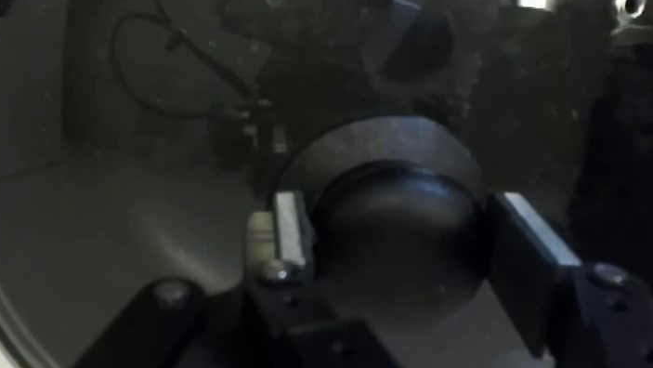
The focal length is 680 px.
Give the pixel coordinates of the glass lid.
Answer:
(357, 77)

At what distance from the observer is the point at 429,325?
0.168m

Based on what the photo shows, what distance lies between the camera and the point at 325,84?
0.202m

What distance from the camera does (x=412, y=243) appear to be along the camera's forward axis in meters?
0.161

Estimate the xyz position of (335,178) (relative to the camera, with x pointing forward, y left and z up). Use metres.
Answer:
(0.168, -0.002, 0.001)

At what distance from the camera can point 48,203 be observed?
0.675 feet

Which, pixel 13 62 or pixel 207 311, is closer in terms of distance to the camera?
pixel 207 311

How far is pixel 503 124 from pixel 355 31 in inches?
2.12

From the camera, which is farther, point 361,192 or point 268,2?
point 268,2

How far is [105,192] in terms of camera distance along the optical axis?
0.206 meters

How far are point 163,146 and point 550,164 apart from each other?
0.119 meters

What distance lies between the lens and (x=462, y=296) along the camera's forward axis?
0.548ft

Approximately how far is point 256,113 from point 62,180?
6.4 centimetres

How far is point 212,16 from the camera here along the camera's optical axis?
194 mm

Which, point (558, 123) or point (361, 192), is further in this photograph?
point (558, 123)

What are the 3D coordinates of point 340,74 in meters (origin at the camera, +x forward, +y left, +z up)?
(0.201, -0.004, 0.032)

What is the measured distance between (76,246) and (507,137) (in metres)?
0.138

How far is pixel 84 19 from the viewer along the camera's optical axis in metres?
0.192
